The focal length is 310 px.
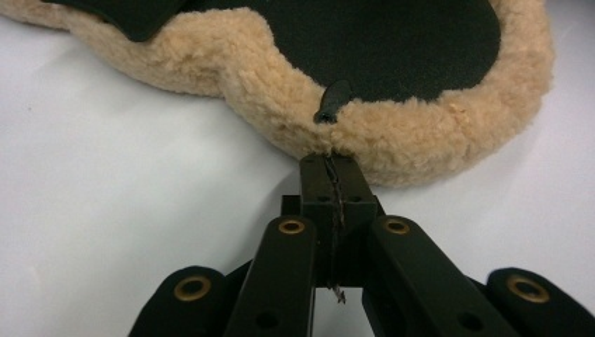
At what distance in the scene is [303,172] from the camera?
0.093 metres

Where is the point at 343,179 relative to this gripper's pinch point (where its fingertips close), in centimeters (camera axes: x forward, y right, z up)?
(-2.3, 0.3, -0.1)

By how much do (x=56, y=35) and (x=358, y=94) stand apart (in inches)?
6.30

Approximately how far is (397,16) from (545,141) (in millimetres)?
85

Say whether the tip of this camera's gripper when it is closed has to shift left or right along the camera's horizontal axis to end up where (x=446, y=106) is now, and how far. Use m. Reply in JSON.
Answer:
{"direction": "right", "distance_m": 0.039}

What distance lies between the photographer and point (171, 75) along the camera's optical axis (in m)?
0.119

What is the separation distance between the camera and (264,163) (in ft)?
0.385

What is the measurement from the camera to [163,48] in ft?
0.388

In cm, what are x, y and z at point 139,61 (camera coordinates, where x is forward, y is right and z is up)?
(12.5, -6.5, 4.5)

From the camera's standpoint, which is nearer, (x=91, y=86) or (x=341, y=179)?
(x=341, y=179)

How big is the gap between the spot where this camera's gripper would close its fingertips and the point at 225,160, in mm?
41

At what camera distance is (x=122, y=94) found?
14.0cm

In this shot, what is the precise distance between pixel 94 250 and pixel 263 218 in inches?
2.38

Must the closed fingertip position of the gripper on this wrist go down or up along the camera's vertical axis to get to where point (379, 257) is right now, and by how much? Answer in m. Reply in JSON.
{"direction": "down", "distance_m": 0.018}

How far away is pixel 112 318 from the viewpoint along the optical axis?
0.319 feet

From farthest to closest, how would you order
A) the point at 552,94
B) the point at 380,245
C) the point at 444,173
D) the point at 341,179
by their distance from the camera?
the point at 552,94, the point at 444,173, the point at 341,179, the point at 380,245

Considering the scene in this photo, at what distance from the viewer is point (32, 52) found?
0.498 ft

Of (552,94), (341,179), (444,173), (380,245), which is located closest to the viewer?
(380,245)

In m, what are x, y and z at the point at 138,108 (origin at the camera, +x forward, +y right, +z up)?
(0.136, -0.071, 0.027)

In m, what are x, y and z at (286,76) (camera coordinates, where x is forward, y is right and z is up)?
(0.106, -0.004, 0.032)

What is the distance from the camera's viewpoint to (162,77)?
0.132 meters

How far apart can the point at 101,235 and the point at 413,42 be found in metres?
0.147

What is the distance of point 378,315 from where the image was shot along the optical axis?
0.071 metres

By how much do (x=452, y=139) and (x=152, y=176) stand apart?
0.361 ft

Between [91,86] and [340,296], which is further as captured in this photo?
[91,86]

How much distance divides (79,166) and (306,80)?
0.098 metres

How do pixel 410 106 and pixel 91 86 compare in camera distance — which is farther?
pixel 91 86
